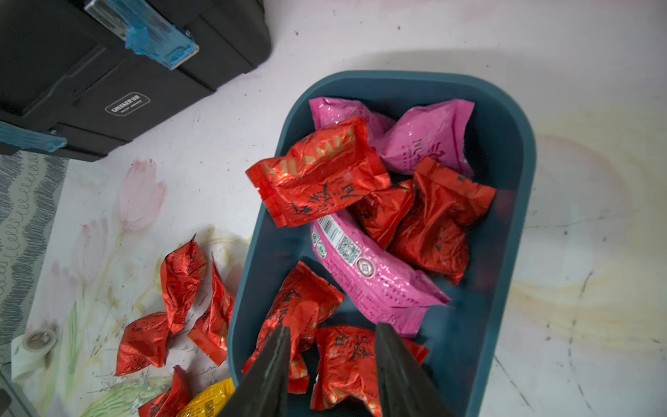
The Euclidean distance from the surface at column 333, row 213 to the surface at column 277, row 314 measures 9.2 centimeters.
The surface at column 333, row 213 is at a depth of 17.6 centimeters.
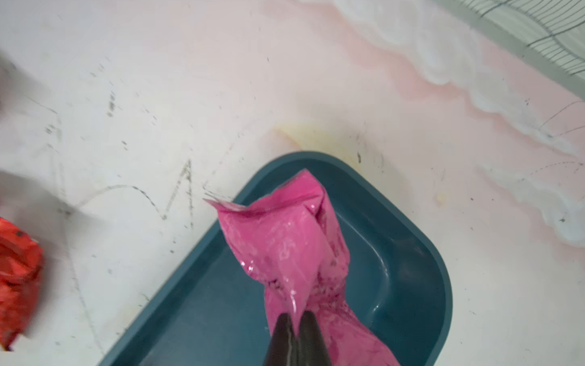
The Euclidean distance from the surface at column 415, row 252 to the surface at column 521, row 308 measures 16.9 centimeters.
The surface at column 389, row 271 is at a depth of 25.7 centimeters.
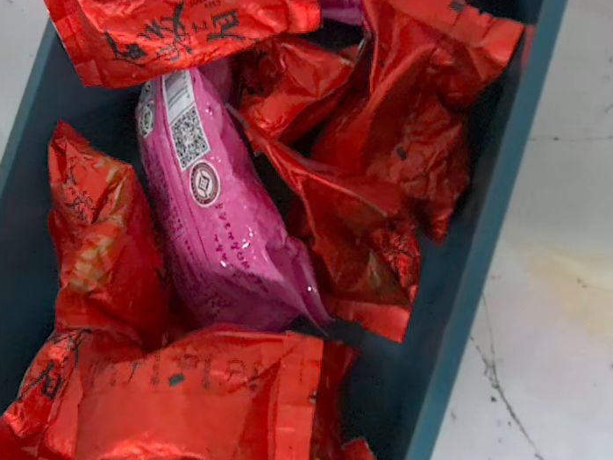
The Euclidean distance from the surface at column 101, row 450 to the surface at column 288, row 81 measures 13.0 centimeters.
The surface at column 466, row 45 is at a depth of 20.0 centimeters.
